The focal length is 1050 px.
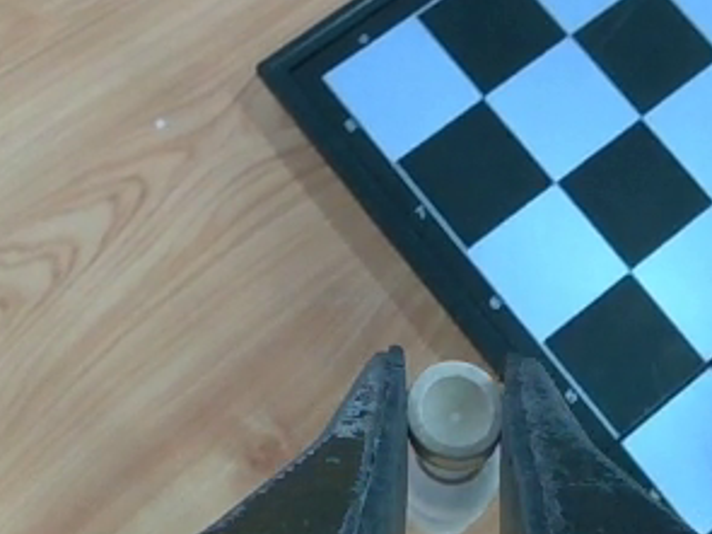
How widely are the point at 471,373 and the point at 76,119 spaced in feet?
0.805

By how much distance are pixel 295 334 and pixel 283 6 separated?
4.45 inches

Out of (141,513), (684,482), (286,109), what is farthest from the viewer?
(286,109)

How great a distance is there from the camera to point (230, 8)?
0.358m

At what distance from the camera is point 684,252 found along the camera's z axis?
1.020ft

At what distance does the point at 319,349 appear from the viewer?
32.9 centimetres

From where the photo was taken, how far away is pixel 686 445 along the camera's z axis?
297 mm

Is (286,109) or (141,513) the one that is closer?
(141,513)

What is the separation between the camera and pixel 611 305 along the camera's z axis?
0.308 m

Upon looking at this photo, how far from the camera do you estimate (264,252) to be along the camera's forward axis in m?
0.337

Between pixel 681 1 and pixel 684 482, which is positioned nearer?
pixel 684 482

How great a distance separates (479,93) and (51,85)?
0.140 meters

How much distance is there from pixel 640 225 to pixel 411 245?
71 mm

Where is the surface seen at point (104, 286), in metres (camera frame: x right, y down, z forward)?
(-0.077, 0.006, 0.336)

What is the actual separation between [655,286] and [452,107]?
0.083 meters

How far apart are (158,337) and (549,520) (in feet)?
0.839

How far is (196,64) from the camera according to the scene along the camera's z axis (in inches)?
13.91

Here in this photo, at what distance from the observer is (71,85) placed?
35.2 centimetres

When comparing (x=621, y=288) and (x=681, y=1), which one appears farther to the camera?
(x=681, y=1)

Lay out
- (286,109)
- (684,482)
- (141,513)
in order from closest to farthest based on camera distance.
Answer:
(684,482) → (141,513) → (286,109)

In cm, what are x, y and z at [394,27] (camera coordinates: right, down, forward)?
(1.3, -7.6, 33.2)

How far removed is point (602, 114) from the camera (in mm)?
323

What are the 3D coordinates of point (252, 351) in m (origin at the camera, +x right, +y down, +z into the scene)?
(-0.031, 0.026, 0.329)
